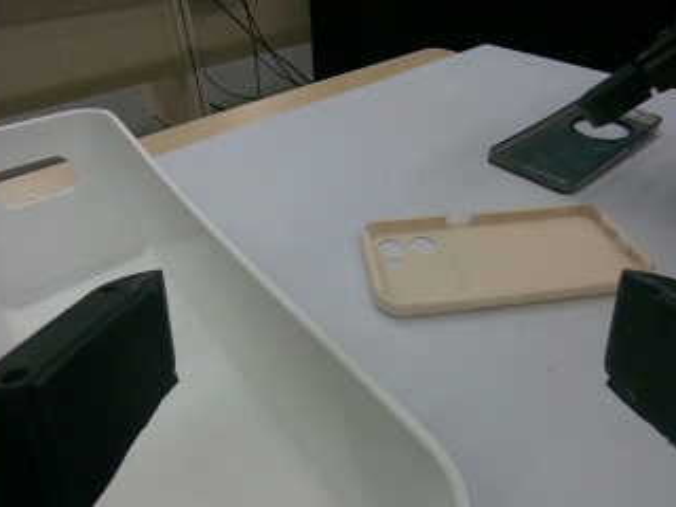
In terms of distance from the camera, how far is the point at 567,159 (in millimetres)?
375

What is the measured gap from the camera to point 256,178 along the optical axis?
381 millimetres

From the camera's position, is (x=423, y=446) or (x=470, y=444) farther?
(x=470, y=444)

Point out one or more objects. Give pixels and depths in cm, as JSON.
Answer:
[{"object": "beige phone case", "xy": [505, 260], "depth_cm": 28.8}, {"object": "long white bin", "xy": [222, 254], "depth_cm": 16.5}, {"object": "dark translucent phone case", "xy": [567, 153], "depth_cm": 38.4}]

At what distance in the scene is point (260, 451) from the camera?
0.196 metres

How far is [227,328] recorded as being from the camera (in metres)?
0.209

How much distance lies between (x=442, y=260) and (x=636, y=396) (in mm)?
211

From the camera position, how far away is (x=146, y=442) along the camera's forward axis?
0.658 feet

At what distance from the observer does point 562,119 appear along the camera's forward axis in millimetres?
436

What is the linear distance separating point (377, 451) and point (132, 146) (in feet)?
0.594

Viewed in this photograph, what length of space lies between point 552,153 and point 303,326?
0.336 m

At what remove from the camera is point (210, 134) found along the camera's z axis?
502mm

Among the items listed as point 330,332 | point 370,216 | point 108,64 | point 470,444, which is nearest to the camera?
point 470,444

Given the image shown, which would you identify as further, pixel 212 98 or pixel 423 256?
pixel 212 98

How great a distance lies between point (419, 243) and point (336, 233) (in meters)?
0.057

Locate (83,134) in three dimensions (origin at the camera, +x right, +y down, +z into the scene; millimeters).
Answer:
(-141, -66, 257)

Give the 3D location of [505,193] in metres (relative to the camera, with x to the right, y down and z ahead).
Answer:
(0.131, -0.047, 0.354)

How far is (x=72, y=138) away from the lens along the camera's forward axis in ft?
0.841
